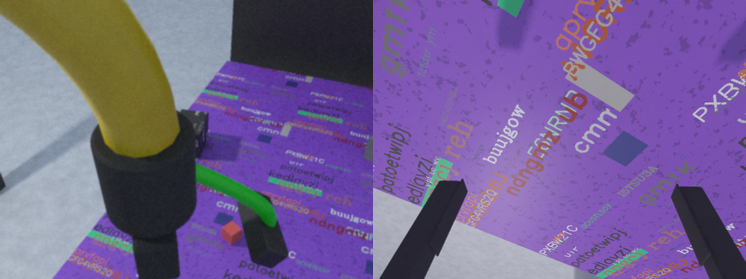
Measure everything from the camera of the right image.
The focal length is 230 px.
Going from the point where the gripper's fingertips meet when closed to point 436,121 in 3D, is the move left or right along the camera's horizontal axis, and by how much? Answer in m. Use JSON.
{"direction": "left", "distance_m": 0.086}

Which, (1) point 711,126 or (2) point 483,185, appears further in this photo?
(2) point 483,185

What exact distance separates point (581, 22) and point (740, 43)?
0.255ft

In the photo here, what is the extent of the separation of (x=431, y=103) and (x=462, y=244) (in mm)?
2131

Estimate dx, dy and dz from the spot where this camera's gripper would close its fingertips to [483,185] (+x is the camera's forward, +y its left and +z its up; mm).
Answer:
(75, 65, -14)

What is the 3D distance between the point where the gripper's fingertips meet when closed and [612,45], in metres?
0.075

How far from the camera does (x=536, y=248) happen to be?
23.5 cm

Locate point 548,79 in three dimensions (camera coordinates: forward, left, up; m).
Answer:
(0.132, 0.006, 0.034)

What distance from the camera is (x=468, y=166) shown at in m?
0.177

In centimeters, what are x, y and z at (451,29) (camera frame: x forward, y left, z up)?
(12.1, 5.6, 5.7)

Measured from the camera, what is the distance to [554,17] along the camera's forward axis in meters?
0.114

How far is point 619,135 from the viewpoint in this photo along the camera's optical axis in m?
0.149

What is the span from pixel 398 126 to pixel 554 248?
0.173 m

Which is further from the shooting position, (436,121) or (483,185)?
(483,185)

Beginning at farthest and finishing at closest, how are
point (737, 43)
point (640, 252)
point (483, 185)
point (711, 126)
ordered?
1. point (640, 252)
2. point (483, 185)
3. point (711, 126)
4. point (737, 43)

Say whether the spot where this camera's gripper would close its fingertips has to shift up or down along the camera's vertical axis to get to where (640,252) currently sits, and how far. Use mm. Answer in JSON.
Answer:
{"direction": "down", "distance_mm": 85}

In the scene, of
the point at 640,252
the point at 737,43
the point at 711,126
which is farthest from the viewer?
the point at 640,252

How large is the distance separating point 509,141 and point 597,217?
0.101m

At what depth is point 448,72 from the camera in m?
0.135

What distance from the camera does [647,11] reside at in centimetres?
10.9

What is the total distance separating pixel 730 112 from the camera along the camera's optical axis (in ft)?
0.439

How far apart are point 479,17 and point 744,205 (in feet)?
0.717

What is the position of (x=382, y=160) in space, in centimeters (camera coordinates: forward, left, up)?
(18.2, 13.7, -1.7)

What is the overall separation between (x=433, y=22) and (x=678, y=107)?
141mm

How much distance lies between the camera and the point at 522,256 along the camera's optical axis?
1.961 m

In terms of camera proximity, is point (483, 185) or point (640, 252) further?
point (640, 252)

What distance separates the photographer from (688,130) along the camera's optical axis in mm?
143
